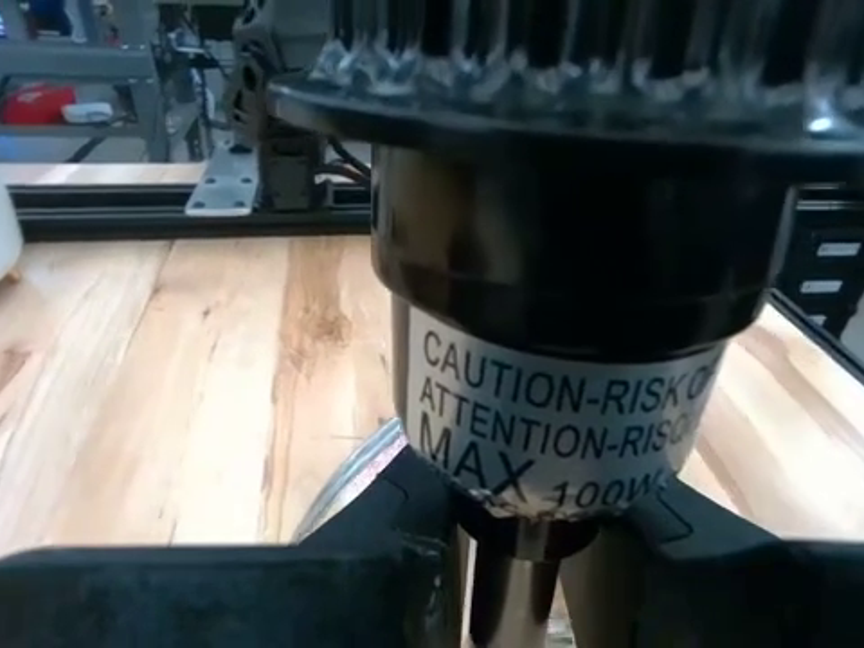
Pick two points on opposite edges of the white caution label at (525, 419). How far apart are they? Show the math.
Physical size ~ 3.3 cm
Edge pixels: (407, 405), (693, 440)
Apparent size = sqrt((693 - 407)**2 + (440 - 405)**2) = 288 px
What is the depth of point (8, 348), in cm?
30.3
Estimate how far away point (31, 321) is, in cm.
32.2
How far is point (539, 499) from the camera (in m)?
0.064
